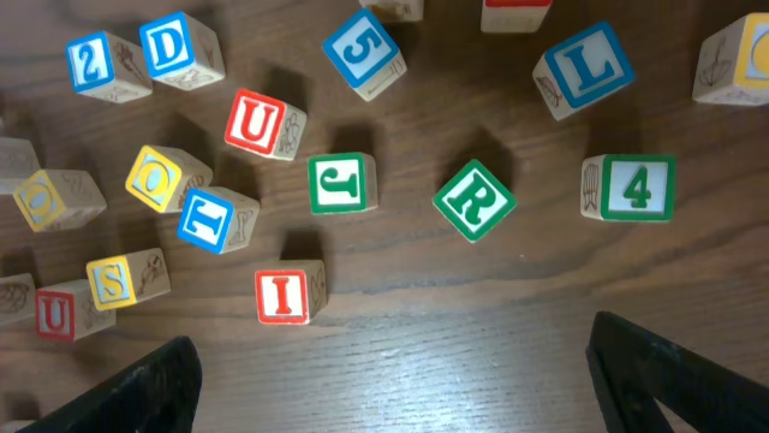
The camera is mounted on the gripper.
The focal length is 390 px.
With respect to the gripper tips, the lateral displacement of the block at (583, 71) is 9 cm to the right.
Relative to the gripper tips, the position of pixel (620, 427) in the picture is lower.
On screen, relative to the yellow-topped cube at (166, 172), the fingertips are lower.
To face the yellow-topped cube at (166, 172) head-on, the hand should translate 12 cm to the left and 0 cm up.
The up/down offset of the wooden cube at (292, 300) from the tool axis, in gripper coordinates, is 6 cm down.
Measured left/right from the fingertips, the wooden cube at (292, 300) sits 5 cm to the left.
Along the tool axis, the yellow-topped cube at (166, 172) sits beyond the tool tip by 14 cm.
